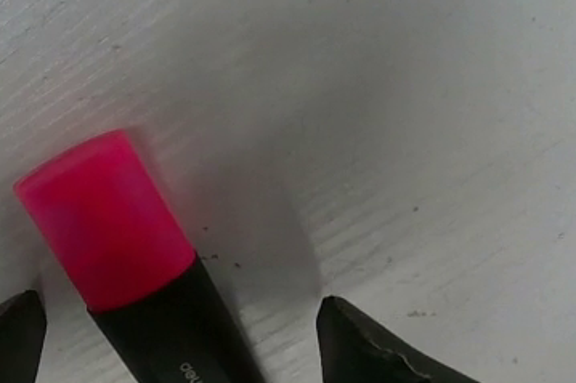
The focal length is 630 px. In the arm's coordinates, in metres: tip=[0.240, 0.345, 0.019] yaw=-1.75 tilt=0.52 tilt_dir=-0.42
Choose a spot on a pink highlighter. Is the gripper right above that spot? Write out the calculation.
Pink highlighter: pixel (100, 212)
Where the gripper would land: (179, 306)
Offset right in the picture ≈ -0.016 m
Offset up in the picture ≈ 0.029 m
Picture right, in the arm's axes = (cos(yaw), sin(yaw)) = (cos(-1.75), sin(-1.75)) = (-0.178, -0.984)
Picture up, in the arm's axes = (-sin(yaw), cos(yaw)) = (0.984, -0.178)
Move = offset right × picture right + offset up × picture up = -0.016 × (-0.178, -0.984) + 0.029 × (0.984, -0.178) = (0.031, 0.011) m
New position = tip + move = (0.240, 0.345) + (0.031, 0.011) = (0.271, 0.356) m
Distance to move = √(0.031² + 0.011²) = 0.033 m
Lined up (within 0.02 m)? 0.033 ≥ 0.02, so no
